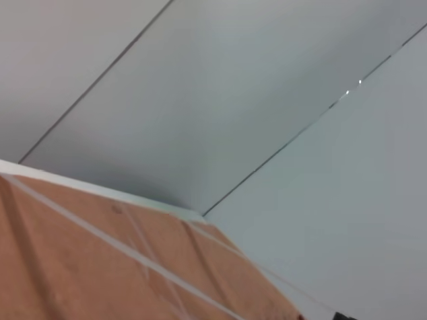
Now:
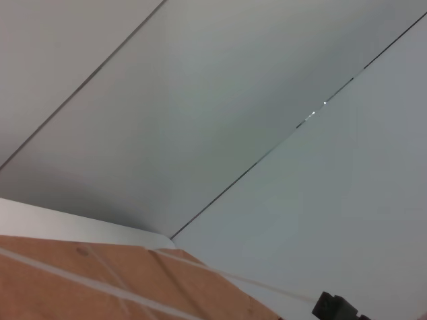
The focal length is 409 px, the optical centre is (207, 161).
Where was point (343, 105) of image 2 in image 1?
[379, 83]
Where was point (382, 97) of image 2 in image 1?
[421, 76]
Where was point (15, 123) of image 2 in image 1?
[54, 97]
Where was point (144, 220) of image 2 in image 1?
[174, 196]
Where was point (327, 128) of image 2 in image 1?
[362, 107]
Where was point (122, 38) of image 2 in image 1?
[158, 13]
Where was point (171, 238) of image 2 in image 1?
[203, 216]
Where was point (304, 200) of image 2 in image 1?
[336, 180]
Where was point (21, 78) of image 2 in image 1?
[61, 52]
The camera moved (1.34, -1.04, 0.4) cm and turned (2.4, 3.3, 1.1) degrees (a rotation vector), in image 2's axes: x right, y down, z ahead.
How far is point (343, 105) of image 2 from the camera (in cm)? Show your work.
In image 1: (379, 83)
Lens distortion: small
Without the rotation = (379, 83) rotated by (-2.4, -3.3, -1.1) degrees = (349, 99)
Shift in x = 349 - 343 = 6 px, too small to triangulate
Estimated depth: about 76.6 cm
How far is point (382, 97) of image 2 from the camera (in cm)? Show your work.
In image 1: (421, 76)
Lens distortion: small
Without the rotation = (421, 76) rotated by (-2.4, -3.3, -1.1) degrees = (389, 92)
Shift in x = 389 - 382 = 7 px, too small to triangulate
Estimated depth: about 74.0 cm
